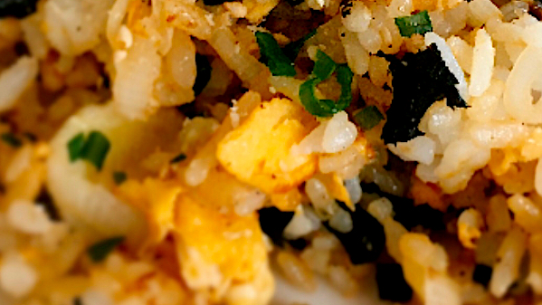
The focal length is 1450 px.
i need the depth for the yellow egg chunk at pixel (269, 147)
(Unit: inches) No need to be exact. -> 9 in.
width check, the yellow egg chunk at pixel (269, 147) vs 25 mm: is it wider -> No.
